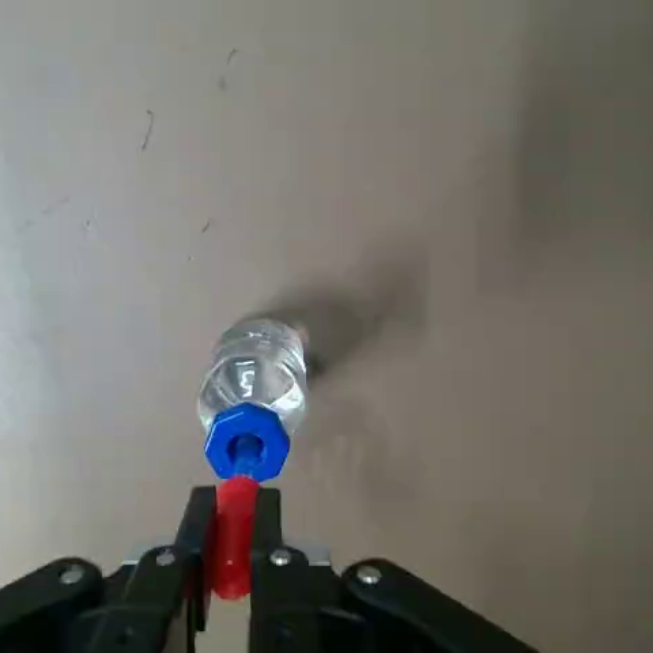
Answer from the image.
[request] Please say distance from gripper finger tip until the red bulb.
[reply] 0.9 in
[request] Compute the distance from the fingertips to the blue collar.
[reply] 2.8 in
